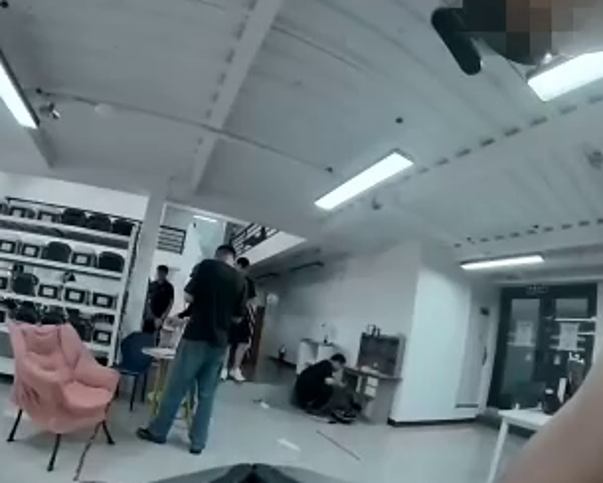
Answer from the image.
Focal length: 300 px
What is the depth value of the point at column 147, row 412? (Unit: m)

Around 2.463 m

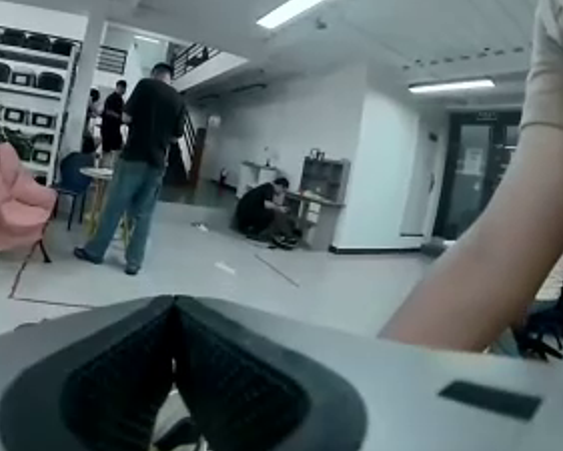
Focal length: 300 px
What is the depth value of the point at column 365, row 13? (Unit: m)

Around 2.892 m

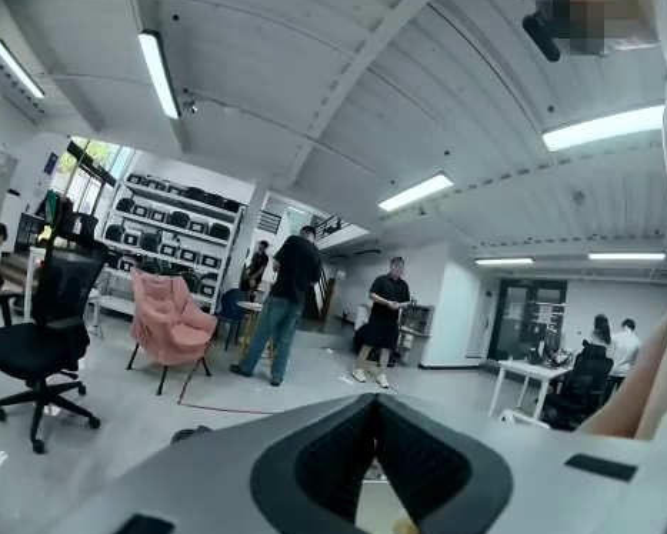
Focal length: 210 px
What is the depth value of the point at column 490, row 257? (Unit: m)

Around 3.494 m

